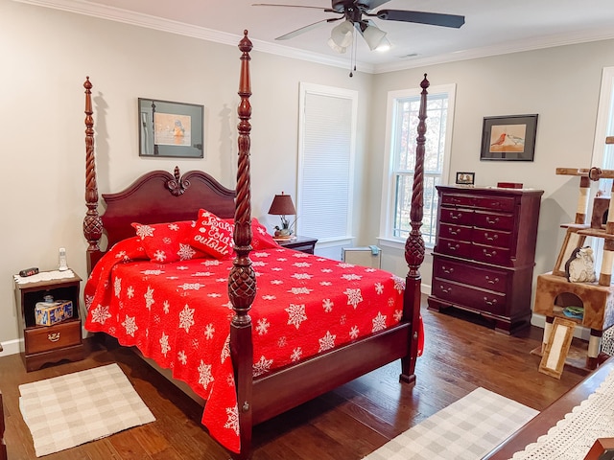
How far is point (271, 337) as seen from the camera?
7.81 ft

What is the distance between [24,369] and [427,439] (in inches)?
113

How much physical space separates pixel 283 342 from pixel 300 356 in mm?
171

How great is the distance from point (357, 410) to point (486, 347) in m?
1.63

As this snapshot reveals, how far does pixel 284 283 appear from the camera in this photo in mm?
2980

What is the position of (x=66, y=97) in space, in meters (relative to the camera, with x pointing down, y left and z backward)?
(-1.06, 1.92, -3.52)

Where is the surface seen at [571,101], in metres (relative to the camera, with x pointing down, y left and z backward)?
(-1.19, -2.44, -4.07)

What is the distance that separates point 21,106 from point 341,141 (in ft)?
11.1

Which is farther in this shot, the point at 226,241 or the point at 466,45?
the point at 466,45

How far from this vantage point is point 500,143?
180 inches

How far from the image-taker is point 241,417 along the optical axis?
7.22ft

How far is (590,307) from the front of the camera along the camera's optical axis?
3383mm

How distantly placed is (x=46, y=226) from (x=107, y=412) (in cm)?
164

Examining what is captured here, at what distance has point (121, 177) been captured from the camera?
12.7ft

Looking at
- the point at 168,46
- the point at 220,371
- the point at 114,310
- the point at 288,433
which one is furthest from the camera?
the point at 168,46

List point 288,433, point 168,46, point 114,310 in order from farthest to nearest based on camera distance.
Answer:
point 168,46 → point 114,310 → point 288,433

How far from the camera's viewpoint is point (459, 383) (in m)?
3.21

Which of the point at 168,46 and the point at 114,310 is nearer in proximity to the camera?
the point at 114,310

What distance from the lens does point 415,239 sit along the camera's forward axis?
322 centimetres

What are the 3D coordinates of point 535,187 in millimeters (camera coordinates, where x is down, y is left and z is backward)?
(-423, -2266, -4363)

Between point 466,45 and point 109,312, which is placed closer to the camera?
point 109,312

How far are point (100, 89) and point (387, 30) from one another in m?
2.54

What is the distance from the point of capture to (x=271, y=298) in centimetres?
261
